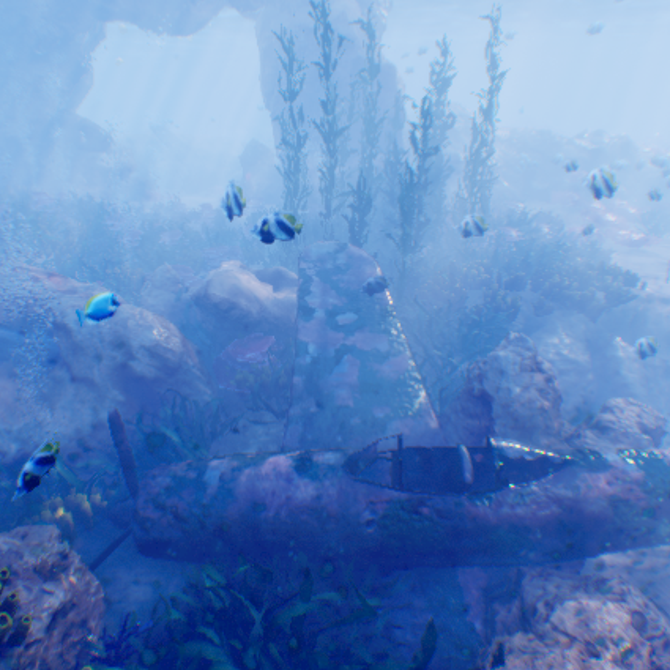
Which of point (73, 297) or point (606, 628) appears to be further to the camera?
point (73, 297)

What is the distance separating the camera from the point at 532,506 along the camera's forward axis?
638cm

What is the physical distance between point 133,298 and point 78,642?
10450 millimetres

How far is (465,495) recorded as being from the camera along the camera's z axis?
6.43m

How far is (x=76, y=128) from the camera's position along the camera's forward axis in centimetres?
2520

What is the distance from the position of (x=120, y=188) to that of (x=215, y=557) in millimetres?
27606

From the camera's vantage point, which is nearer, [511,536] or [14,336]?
[511,536]

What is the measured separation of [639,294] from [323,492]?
544 inches

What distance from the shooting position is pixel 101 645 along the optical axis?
5.75 metres

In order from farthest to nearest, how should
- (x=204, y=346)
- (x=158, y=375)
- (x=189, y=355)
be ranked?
1. (x=204, y=346)
2. (x=189, y=355)
3. (x=158, y=375)

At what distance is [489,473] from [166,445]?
539 centimetres

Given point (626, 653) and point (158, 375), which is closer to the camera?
point (626, 653)

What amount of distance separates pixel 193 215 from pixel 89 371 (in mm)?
16704

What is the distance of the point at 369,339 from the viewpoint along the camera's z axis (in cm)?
1018

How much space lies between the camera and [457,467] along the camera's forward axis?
6591 millimetres

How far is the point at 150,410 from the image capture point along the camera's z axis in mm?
9527

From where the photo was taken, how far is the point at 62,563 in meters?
6.07

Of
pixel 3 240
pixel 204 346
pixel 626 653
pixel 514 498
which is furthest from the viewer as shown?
pixel 3 240

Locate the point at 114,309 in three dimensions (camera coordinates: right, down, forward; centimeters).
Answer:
(-258, -31, 562)

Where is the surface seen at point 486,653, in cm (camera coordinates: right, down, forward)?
(145, 310, 559)

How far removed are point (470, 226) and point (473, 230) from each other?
129mm

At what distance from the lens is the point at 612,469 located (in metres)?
6.37

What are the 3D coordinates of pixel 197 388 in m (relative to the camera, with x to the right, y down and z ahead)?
(-2.89, 1.06, 10.38)
